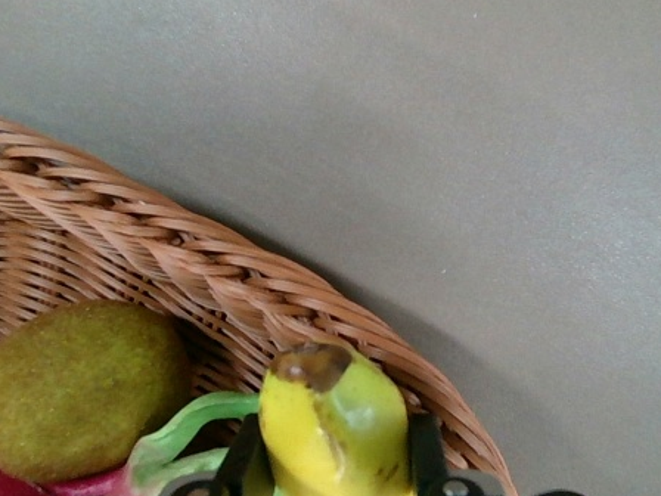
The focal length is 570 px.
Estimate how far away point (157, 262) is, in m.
0.19
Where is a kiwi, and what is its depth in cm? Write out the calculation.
Pixel: (78, 387)
Edge pixels: (50, 310), (111, 468)
Apparent span = √((111 − 50)² + (468 − 310)²) = 169 px
Physical span ≈ 5.8 cm
Depth = focal length × physical span / apparent span = 570 × 5.8 / 169 = 19.6 cm
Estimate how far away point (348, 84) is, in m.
0.22
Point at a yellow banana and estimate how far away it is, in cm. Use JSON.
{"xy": [344, 471], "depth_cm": 13.2}
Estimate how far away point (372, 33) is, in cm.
21.8
